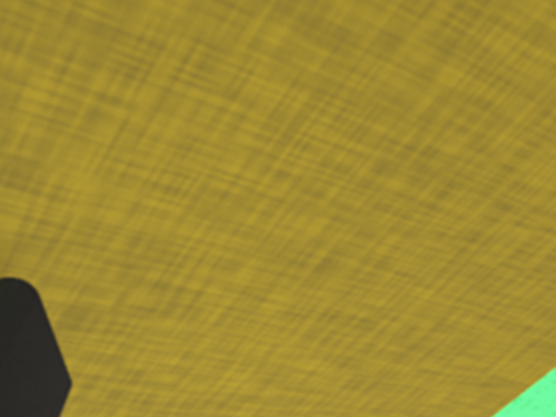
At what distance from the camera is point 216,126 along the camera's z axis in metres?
0.174

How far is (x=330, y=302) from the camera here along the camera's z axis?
23.4cm

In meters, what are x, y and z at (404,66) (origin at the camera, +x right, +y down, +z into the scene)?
(0.029, -0.033, 0.170)

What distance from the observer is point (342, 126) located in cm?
18.1

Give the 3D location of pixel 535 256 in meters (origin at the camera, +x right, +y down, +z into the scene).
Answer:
(0.084, 0.016, 0.236)

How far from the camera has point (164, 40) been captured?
15.5cm

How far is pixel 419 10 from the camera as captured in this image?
0.523 feet

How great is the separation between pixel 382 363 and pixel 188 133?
13.3 centimetres

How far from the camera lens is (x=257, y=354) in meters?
0.248

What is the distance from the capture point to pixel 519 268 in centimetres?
24.0

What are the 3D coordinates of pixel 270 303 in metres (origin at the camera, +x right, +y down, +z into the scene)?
(-0.002, 0.029, 0.229)

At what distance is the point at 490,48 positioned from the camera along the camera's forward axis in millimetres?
170

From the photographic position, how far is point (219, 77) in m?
0.164
